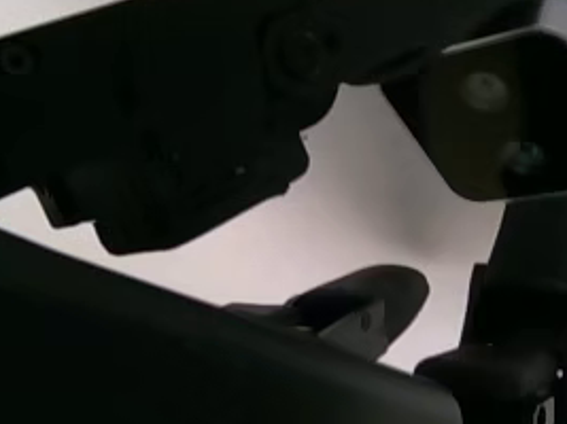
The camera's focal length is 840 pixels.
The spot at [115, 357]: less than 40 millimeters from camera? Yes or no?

No

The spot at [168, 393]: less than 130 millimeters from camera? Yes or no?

Yes

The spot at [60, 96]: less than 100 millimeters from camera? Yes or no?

Yes

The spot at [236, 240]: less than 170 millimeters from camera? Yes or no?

No

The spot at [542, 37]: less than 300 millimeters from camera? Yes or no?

Yes

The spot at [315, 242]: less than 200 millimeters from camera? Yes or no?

No

